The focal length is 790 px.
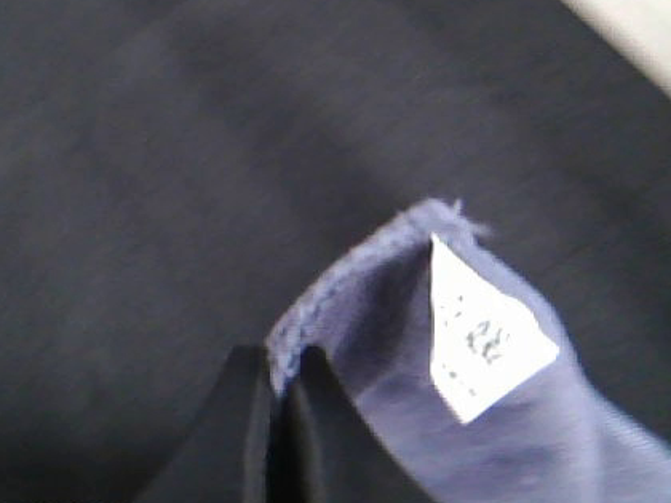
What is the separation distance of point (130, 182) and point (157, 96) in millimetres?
56

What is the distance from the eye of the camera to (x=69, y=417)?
433mm

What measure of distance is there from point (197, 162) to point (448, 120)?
0.479ft

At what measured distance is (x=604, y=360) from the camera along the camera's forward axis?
0.426m

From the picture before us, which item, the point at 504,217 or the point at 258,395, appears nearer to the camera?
the point at 258,395

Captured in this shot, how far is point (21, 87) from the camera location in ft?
1.585

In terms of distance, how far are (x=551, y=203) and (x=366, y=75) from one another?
0.412ft

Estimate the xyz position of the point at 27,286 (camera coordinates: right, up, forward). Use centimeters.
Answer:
(-18.0, -2.1, 45.4)

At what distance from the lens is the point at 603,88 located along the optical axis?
0.456 metres

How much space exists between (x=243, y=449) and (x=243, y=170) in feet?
1.216

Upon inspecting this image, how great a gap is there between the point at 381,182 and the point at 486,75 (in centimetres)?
8.8

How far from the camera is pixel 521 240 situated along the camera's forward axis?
442 mm

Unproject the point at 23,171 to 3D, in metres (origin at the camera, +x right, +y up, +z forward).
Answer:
(-0.191, 0.048, 0.468)

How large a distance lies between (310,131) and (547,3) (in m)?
0.158

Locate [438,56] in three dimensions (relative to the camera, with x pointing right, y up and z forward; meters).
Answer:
(0.059, 0.113, 0.455)

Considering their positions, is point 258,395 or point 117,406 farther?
point 117,406

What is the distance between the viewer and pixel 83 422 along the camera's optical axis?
16.99 inches

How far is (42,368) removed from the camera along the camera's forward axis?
44.2 centimetres

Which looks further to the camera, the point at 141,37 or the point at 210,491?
the point at 141,37

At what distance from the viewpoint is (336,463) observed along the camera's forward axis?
8.5 cm

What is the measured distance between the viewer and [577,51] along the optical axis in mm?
459
